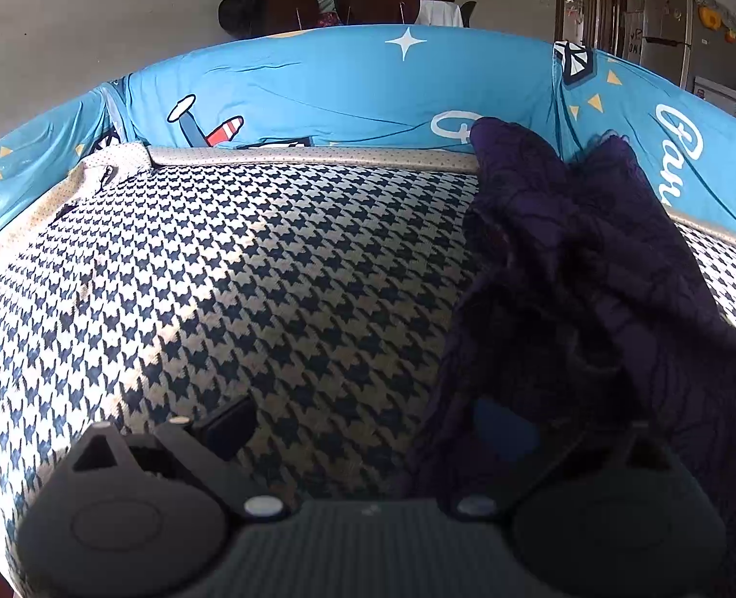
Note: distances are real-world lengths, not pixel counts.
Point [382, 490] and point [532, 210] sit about 156 mm from each other.
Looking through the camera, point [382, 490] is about 144 mm away.
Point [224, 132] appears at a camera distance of 461 mm.
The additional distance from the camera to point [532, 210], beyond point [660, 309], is 40 mm.
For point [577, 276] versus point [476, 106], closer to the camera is point [577, 276].
